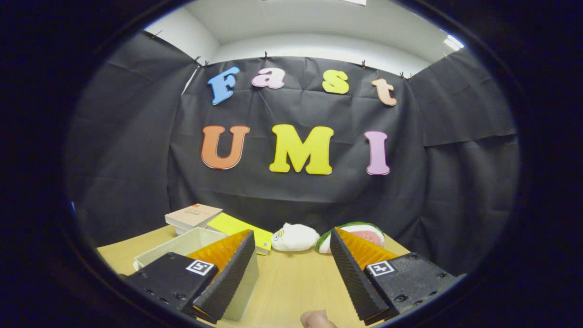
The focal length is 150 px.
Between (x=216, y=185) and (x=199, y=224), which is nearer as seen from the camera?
(x=199, y=224)

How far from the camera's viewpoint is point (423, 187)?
739 mm

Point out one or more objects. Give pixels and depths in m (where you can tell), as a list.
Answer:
- white plush shoe [294,236]: 0.513 m
- table [290,288]
- storage box [185,244]: 0.270 m
- yellow sheet [233,226]: 0.532 m

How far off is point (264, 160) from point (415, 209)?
1.08 metres

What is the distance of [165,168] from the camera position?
79.0cm

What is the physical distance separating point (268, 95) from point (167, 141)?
810 mm

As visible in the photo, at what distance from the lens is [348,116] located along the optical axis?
905 mm

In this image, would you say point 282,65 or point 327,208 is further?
point 282,65

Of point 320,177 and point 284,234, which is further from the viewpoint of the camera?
point 320,177

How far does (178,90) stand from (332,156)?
1335 mm

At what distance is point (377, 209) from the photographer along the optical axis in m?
0.81

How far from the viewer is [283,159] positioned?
2.915 ft

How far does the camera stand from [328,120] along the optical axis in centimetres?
90.5

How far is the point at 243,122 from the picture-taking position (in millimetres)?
926

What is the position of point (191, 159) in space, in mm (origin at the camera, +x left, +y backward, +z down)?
(658, -852, -37)

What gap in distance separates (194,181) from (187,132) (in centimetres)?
39.5

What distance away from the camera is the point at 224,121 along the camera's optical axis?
926 mm

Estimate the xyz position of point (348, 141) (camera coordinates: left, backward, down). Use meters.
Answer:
(-0.345, -0.883, -0.158)
